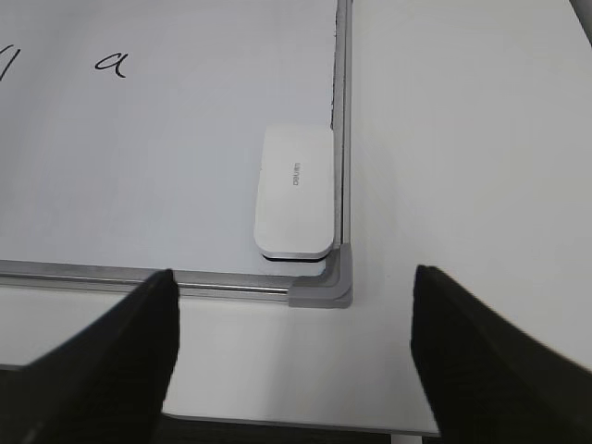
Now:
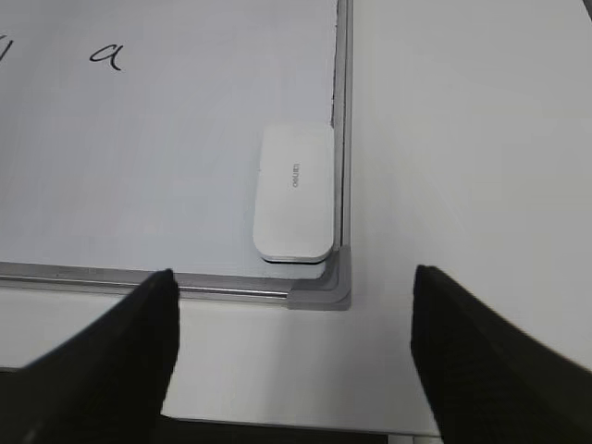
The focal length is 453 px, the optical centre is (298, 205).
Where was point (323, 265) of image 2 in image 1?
[323, 262]
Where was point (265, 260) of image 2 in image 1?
[265, 257]
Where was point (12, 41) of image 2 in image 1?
[19, 50]
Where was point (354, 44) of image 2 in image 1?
[353, 53]
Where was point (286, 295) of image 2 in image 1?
[286, 291]
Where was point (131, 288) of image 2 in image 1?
[133, 285]
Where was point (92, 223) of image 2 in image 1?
[95, 223]
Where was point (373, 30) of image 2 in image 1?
[371, 40]
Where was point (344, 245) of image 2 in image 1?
[344, 243]
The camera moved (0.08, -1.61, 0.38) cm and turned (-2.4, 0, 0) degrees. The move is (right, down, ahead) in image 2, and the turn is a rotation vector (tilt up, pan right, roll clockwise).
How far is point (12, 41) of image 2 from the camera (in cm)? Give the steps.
Same point in image 1: (19, 50)
Lens distortion: small
Without the rotation = (19, 50) rotated by (2.4, 0, 0) degrees = (15, 28)
Disparity in y = 28 - 41 = -13 px
Pixels from centre = 28 - 205 = -177 px
Depth = (focal length · move down - pixels from centre · move ahead) / disparity = (453 · (-1.61) - (-177) · 0.38) / (-13) = (-729.33 - (-67.26)) / (-13) = -662.07 / (-13) = 50.9 cm
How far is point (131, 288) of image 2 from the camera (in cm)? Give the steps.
Same point in image 1: (133, 285)
Lens distortion: small
Without the rotation = (133, 285) rotated by (2.4, 0, 0) degrees = (134, 266)
Disparity in y = 266 - 288 = -22 px
Pixels from centre = 266 - 205 = 61 px
Depth = (focal length · move down - pixels from centre · move ahead) / disparity = (453 · (-1.61) - 61 · 0.38) / (-22) = (-729.33 - 23.18) / (-22) = -752.51 / (-22) = 34.2 cm
